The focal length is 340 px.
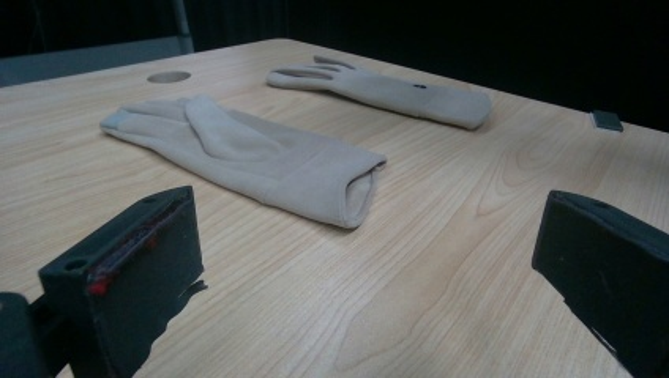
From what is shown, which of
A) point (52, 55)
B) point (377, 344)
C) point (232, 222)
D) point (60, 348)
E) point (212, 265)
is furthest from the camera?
point (52, 55)

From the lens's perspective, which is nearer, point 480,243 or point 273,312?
point 273,312

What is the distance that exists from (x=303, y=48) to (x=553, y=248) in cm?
54.6

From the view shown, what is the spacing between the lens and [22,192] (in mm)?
217

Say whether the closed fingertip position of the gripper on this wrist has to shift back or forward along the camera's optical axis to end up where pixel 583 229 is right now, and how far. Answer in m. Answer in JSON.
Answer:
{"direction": "back", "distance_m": 0.040}

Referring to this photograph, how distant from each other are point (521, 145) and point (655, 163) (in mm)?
98

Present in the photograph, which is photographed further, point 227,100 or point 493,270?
point 227,100

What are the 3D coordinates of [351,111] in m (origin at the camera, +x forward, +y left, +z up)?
(0.340, -0.016, 0.078)

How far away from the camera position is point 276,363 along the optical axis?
0.432 ft

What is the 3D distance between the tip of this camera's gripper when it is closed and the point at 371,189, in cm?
11.4

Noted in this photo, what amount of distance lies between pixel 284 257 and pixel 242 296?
1.19 inches

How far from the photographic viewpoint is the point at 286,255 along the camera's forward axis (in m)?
0.179

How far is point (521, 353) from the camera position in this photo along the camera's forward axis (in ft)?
0.452

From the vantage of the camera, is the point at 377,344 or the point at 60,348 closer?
the point at 60,348

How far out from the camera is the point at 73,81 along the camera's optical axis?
1.310ft

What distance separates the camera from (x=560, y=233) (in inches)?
3.14

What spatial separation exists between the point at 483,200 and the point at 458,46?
375 millimetres

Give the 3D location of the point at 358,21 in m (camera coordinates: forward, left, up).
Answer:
(0.633, -0.045, 0.312)

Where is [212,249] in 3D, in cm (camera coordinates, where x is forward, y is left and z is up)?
(18.0, 6.5, -3.2)

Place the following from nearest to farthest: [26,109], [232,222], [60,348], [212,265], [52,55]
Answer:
[60,348]
[212,265]
[232,222]
[26,109]
[52,55]

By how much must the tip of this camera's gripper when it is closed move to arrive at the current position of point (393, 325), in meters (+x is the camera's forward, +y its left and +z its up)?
(0.033, -0.016, -0.051)

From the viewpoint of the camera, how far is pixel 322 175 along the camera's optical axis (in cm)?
23.8

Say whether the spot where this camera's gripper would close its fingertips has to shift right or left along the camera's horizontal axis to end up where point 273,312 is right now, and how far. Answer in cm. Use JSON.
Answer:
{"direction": "left", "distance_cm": 3.6}

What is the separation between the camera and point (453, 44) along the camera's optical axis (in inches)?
20.31

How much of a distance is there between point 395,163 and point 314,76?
0.178 meters

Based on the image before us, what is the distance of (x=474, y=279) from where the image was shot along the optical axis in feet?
0.555

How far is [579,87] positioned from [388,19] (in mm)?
313
